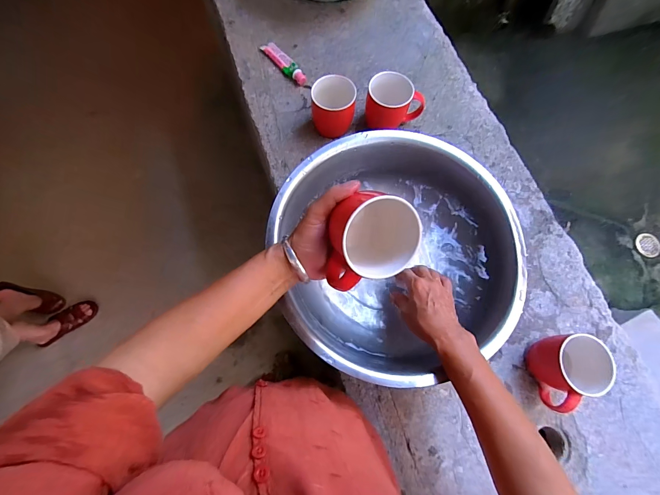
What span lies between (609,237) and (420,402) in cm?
156.3

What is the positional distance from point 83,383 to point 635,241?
207.6 cm

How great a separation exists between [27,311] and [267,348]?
84.5 cm

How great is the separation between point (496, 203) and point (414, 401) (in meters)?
0.323

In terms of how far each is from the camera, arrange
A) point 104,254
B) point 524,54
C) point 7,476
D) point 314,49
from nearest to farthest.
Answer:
1. point 7,476
2. point 314,49
3. point 104,254
4. point 524,54

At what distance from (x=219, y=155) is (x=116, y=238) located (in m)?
0.716

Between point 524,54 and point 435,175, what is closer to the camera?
point 435,175

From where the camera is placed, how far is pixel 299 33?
71.5 cm

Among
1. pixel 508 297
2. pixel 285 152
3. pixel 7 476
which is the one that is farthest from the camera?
pixel 285 152

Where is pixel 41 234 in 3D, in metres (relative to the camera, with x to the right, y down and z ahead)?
(-1.276, -0.058, 1.414)

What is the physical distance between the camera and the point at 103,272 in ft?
4.656

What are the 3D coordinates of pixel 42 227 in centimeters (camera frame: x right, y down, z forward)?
(-128.7, -8.9, 143.4)

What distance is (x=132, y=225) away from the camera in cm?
157.8

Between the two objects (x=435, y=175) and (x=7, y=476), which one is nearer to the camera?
(x=7, y=476)

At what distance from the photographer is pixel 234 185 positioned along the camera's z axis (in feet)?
6.172

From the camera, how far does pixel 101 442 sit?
212 millimetres

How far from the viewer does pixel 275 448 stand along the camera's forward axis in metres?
0.262

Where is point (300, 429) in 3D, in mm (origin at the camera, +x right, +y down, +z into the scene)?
(-27, 165, 290)

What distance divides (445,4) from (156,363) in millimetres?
1991

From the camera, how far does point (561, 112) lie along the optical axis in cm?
167.5

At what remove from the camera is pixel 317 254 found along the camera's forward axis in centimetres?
34.5

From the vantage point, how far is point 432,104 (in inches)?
25.93
